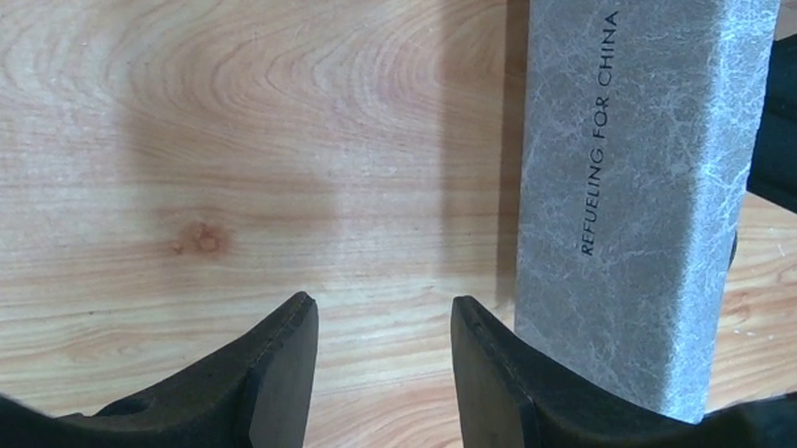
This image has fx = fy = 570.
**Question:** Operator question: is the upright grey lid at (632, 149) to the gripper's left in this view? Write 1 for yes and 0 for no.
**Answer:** 0

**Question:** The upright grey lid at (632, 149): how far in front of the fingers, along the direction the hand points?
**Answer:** About 1.2 in, forward only.

